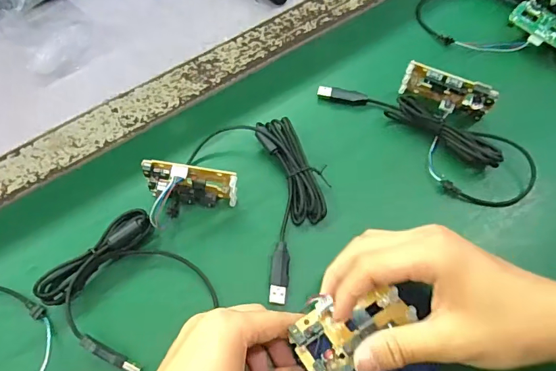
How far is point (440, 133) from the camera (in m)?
0.370
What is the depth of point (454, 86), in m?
0.381
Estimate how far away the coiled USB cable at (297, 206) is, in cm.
37.0
